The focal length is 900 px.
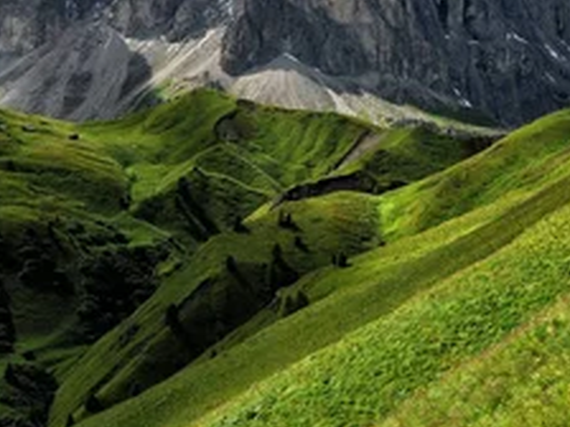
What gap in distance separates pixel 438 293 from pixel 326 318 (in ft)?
67.3

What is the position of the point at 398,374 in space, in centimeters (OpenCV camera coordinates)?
(461, 662, 3655)

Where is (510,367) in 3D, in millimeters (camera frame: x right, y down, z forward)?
(7141, 4919, 28555)

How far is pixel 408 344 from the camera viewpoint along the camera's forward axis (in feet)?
127

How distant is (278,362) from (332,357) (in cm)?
1670

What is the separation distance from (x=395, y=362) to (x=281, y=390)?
20.3ft

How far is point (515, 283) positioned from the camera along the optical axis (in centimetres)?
3932

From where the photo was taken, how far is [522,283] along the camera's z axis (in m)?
39.0

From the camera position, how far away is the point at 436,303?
41640 millimetres

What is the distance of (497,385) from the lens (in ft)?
92.1

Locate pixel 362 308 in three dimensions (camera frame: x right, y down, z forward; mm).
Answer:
(5240, 6526, 60859)

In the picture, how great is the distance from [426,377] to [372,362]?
3.77 m

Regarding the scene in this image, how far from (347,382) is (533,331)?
410 inches

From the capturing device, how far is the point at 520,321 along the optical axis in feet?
116

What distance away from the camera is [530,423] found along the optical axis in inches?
955

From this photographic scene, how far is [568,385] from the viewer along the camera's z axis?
987 inches

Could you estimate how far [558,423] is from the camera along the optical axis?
914 inches
